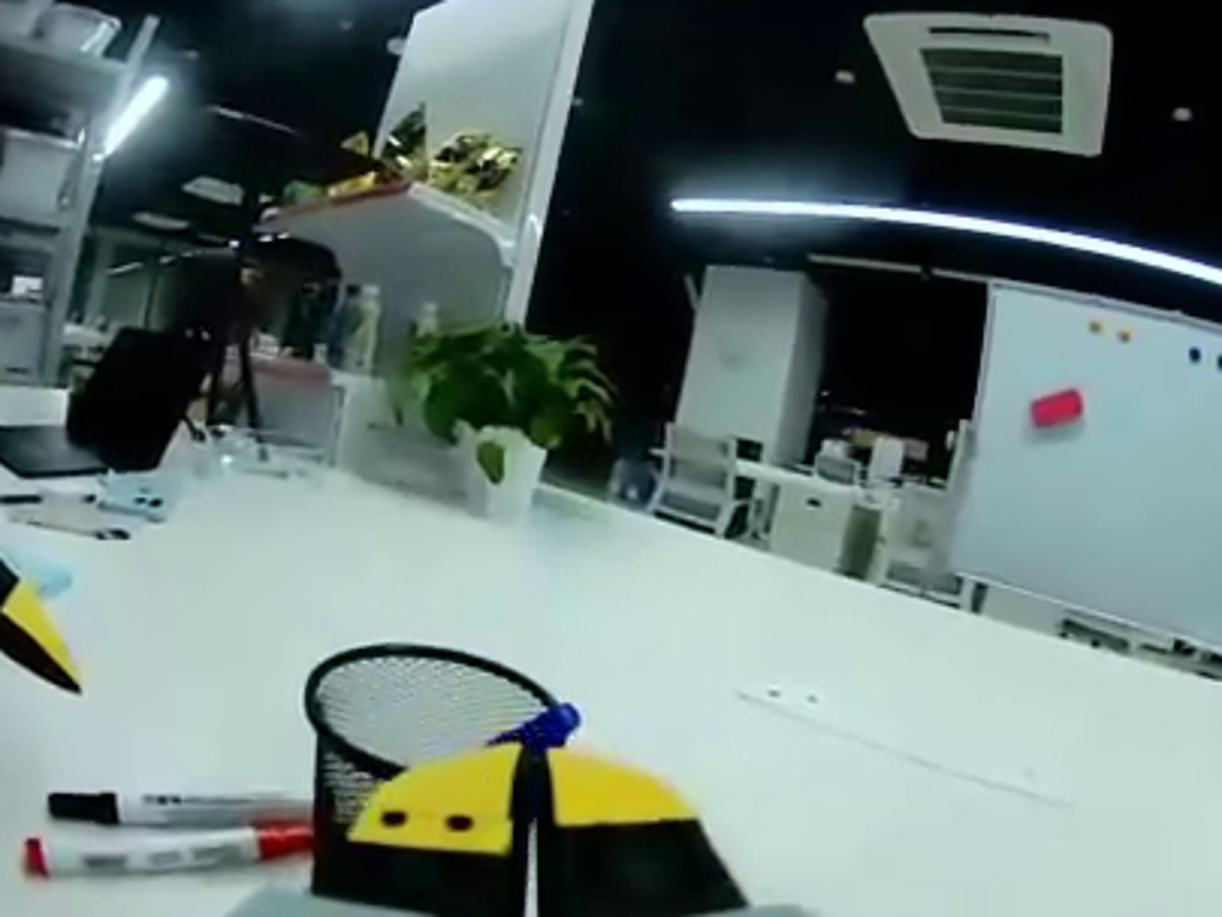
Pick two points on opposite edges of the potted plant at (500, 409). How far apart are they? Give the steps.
Actual size: about 28.1 cm
Endpoints: (445, 440), (595, 357)
Size in pixels = sqrt((595 - 445)^2 + (440 - 357)^2) = 171 px
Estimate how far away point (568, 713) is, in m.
0.183
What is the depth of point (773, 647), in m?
0.590
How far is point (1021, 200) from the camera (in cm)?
265.7
